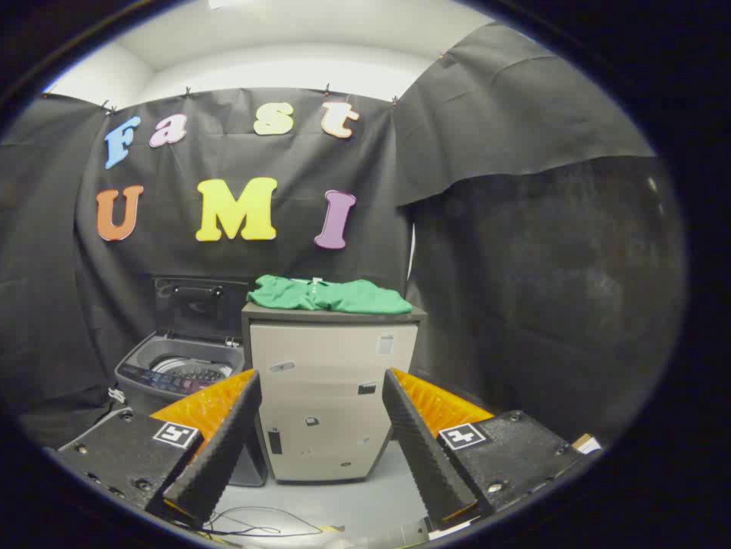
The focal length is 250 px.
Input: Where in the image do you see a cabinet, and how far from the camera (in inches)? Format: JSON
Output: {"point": [328, 396], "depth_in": 20.3}
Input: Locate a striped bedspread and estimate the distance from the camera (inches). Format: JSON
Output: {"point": null, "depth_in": null}
